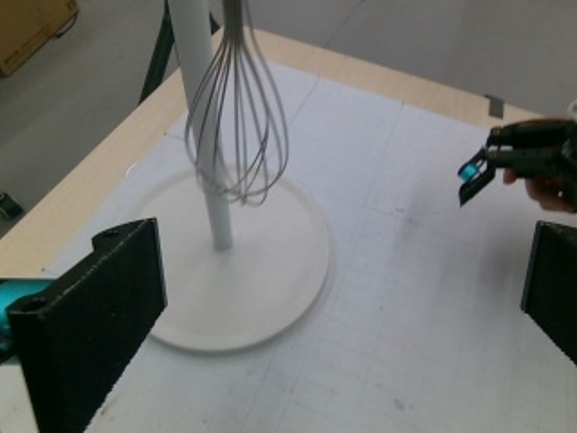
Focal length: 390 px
The camera sees the spot at x=29, y=332 at a depth of fifty-nine millimetres.
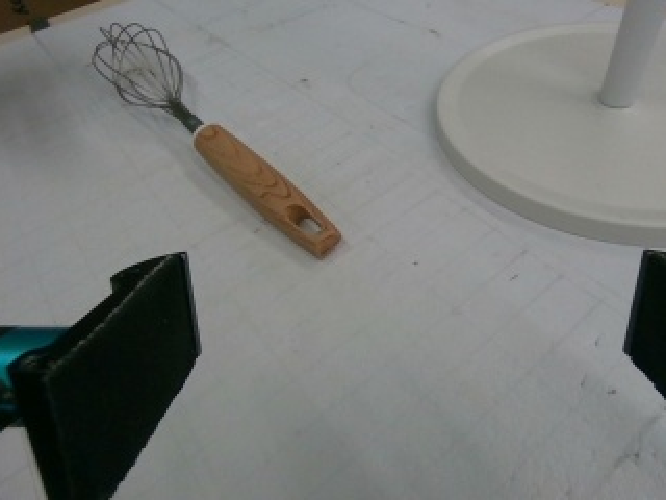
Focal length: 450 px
The camera sees the spot at x=175, y=290 at a depth of eighty-eight millimetres.
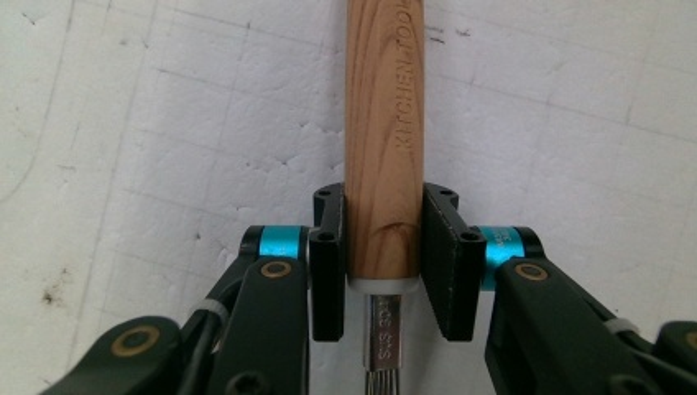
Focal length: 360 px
The camera sees the spot at x=194, y=144 at a depth of one hundred eleven millimetres.
